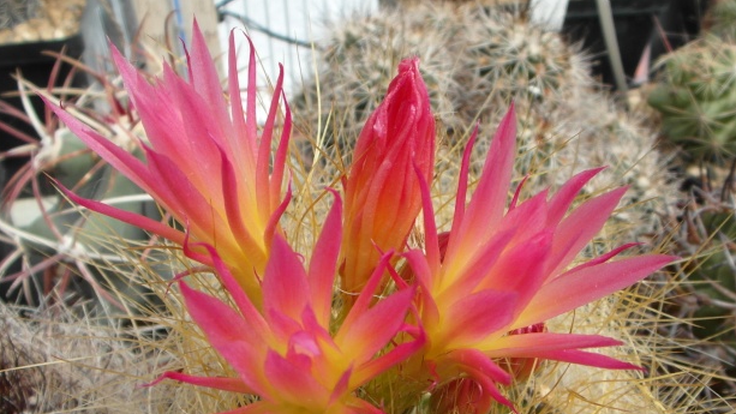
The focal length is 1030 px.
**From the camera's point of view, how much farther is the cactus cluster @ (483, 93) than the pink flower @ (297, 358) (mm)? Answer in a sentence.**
The difference in camera distance, the cactus cluster @ (483, 93) minus the pink flower @ (297, 358), is 150 millimetres.

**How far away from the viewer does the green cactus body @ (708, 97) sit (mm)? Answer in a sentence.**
The green cactus body @ (708, 97) sits 346 millimetres from the camera.

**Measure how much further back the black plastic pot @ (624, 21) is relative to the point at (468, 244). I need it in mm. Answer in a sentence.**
From the viewpoint, the black plastic pot @ (624, 21) is farther than the point at (468, 244) by approximately 264 millimetres.

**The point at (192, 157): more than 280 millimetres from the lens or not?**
Nope.

